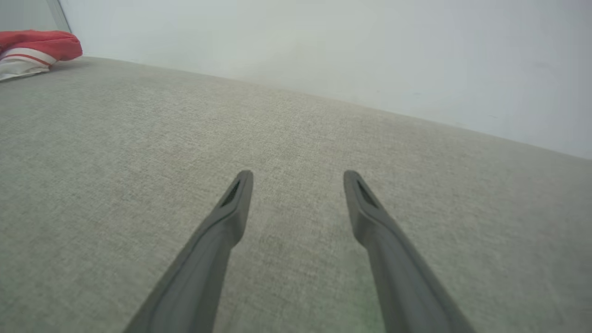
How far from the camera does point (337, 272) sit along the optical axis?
0.333 feet

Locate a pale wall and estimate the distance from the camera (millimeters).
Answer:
(323, 46), 444 millimeters

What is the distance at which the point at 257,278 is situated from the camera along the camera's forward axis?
97 millimetres

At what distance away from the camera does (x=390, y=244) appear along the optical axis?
6.7 cm

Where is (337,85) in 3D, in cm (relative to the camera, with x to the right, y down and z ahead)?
(9.1, -16.6, 47.5)

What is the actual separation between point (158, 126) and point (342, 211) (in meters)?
0.168

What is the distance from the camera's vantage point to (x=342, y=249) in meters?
0.111

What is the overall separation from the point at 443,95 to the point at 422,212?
379 millimetres

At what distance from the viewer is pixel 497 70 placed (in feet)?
1.198

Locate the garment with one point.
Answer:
(37, 46)

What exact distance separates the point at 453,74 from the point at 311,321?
467 millimetres

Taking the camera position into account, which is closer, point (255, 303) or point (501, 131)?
point (255, 303)

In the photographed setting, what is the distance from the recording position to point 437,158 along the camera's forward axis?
18.8cm

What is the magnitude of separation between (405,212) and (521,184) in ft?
0.389

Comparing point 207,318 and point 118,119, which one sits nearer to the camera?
point 207,318

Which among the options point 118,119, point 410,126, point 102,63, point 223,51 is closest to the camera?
point 118,119

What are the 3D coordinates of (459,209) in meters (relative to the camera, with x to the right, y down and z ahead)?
(0.104, 0.029, 0.139)

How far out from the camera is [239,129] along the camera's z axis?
0.651ft

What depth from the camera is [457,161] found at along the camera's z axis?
0.188 m
